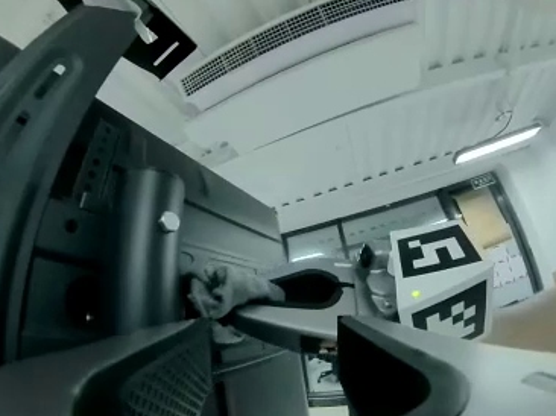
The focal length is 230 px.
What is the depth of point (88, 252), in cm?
12.9
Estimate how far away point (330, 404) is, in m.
2.53
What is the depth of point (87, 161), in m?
0.19
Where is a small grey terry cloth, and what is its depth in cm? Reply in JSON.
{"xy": [224, 287], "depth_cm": 16.1}
